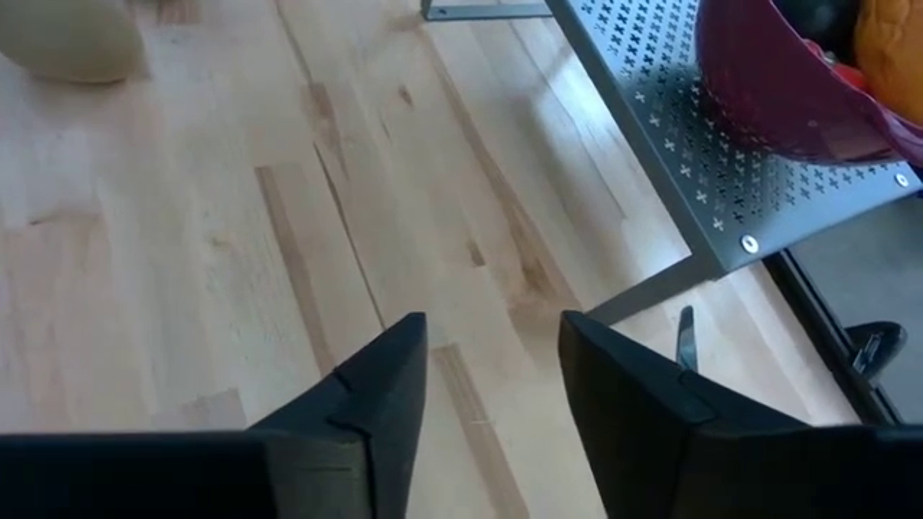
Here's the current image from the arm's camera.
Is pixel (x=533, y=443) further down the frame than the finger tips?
yes

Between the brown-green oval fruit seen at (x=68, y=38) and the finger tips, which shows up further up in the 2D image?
the brown-green oval fruit seen at (x=68, y=38)

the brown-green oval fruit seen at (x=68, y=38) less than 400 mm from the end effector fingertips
yes

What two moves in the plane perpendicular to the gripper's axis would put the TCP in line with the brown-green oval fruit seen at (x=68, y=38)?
left by 235 mm, up by 78 mm

